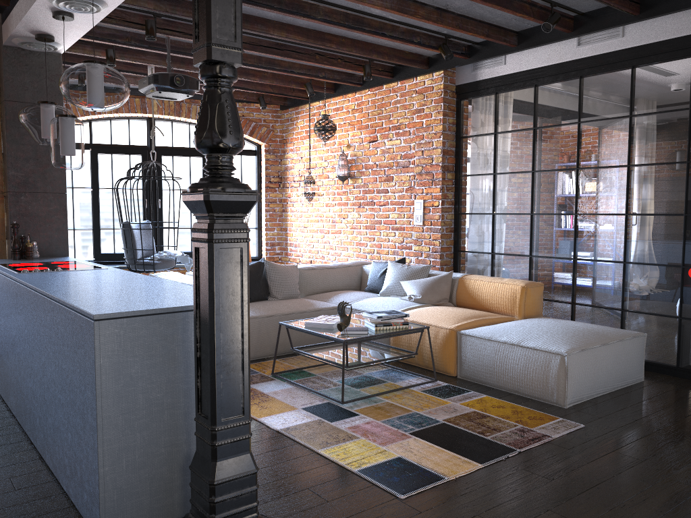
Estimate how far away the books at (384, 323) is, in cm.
414.6
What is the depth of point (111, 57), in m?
5.399
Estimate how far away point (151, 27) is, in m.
4.592
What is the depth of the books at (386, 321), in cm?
416.7
